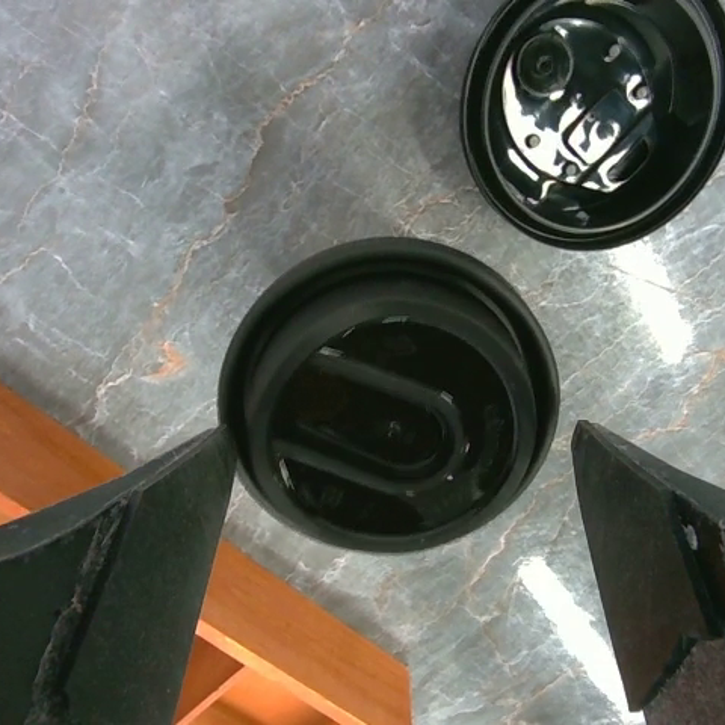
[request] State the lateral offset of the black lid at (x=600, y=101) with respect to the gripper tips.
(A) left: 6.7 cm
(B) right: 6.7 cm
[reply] B
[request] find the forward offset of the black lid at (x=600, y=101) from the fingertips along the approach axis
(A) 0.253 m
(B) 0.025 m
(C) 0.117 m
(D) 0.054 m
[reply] C
